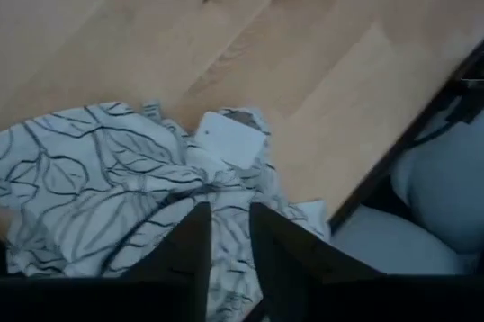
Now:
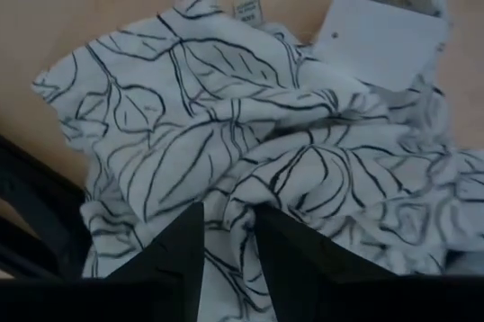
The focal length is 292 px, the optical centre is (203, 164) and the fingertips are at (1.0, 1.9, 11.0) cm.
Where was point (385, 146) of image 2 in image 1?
[241, 205]
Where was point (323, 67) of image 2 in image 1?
[200, 152]
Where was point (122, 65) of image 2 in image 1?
[53, 139]
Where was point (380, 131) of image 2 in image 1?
[238, 196]
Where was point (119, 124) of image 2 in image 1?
[48, 187]
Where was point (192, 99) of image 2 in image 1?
[109, 168]
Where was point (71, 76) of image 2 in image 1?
[6, 147]
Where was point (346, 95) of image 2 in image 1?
[212, 173]
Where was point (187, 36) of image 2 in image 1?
[107, 125]
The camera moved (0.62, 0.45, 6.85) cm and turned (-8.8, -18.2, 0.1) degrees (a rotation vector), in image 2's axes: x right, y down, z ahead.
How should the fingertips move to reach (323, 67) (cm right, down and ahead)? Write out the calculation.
Match in image 1: (200, 152)
Lens distortion: small
With the camera's turn undone = (200, 152) rotated by (8.8, 18.2, -0.1) degrees = (297, 104)
Shift in y = 104 - 67 = 37 px
Pixels from centre = 104 - 164 = -60 px
Depth = (focal length × move down - pixels from centre × move ahead) / shift = (292 × 0.45 - (-60) × 6.85) / 37 = (131.4 - (-411)) / 37 = 542.4 / 37 = 14.7 cm
Right of the camera = (x - centre x) × depth / focal length = (323 - 203) × 14.7 / 292 = 6.0 cm
Down from the camera = (y - centre y) × depth / focal length = (67 - 164) × 14.7 / 292 = -4.9 cm
From the fingertips = (right, down, depth) - fingertips = (6.0, -4.9, 14.7) - (1.0, 1.9, 11.0) = (5.0, -6.8, 3.7) cm
Is that point where the fingertips would close? no
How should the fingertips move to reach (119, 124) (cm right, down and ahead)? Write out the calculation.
Match in image 1: (48, 187)
Lens distortion: small
With the camera's turn undone = (48, 187) rotated by (8.8, 18.2, -0.1) degrees = (153, 142)
Shift in x = 153 - 119 = 34 px
Pixels from centre = 153 - 203 = -50 px
Depth = (focal length × move right - pixels from centre × move ahead) / shift = (292 × 0.62 - (-50) × 6.85) / 34 = (181.04 - (-342.5)) / 34 = 523.54 / 34 = 15.4 cm
Right of the camera = (x - centre x) × depth / focal length = (119 - 203) × 15.4 / 292 = -4.4 cm
Down from the camera = (y - centre y) × depth / focal length = (124 - 164) × 15.4 / 292 = -2.1 cm
From the fingertips = (right, down, depth) - fingertips = (-4.4, -2.1, 15.4) - (1.0, 1.9, 11.0) = (-5.4, -4.0, 4.4) cm
Is that point where the fingertips would close? no
